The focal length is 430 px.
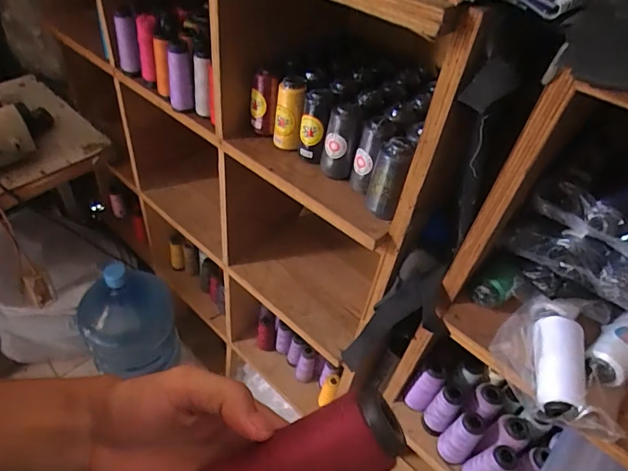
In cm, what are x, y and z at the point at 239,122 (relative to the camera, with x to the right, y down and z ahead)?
(-12.4, -18.9, 71.2)

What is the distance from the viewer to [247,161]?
0.675 m

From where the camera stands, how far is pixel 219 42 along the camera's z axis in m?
0.589

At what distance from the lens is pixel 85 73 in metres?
1.046

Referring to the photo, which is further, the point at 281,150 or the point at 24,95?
the point at 24,95

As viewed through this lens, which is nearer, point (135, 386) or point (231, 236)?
point (135, 386)

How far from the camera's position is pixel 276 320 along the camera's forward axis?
1.096 meters

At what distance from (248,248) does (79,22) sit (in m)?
0.611

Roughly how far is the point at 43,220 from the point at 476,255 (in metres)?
1.238

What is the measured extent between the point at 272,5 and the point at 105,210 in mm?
1050

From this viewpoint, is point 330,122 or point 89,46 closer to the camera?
point 330,122

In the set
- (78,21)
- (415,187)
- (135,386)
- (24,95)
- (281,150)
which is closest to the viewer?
(135,386)

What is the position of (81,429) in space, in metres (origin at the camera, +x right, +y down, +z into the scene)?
(-0.133, 0.111, 0.240)

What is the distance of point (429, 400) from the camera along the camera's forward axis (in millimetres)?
732

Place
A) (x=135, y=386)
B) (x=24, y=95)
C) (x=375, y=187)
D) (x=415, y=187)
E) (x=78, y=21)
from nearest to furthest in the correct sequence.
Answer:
(x=135, y=386)
(x=415, y=187)
(x=375, y=187)
(x=78, y=21)
(x=24, y=95)

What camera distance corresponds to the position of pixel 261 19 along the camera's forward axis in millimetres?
540

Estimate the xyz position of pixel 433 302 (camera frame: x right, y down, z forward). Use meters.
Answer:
(0.154, 0.088, 0.573)

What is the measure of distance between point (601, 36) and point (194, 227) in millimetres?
876

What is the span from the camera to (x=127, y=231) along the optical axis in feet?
4.592

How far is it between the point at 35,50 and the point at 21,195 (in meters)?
0.382

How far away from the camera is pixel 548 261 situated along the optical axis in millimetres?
505

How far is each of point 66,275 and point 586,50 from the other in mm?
1415

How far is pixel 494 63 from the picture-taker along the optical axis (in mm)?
417
